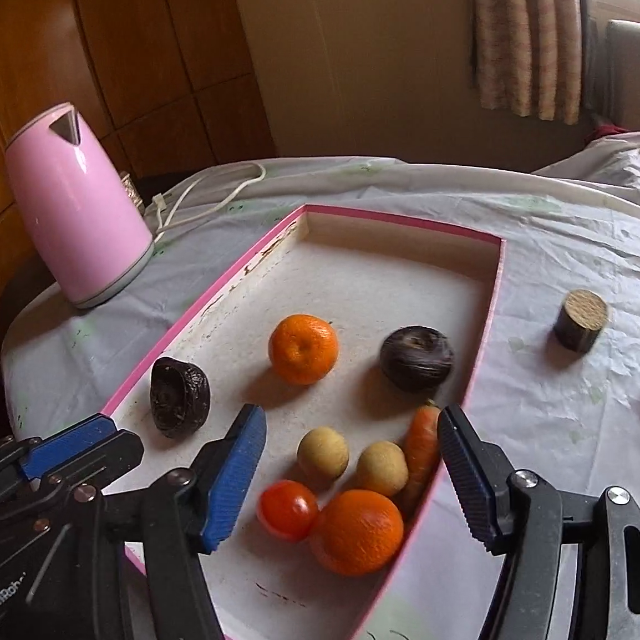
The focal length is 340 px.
Operator: Does nudging the dark wrinkled round fruit at (416, 357) on its right side, as the camera sees it, move it farther or closer, relative to the kettle at (86, 229)?
Robot: Closer.
Operator: If I want to set a napkin beside the kettle at (86, 229) on the side away from the dark wrinkled round fruit at (416, 357), which side of the kettle at (86, 229) is that in the image, right or left?
Robot: Left.
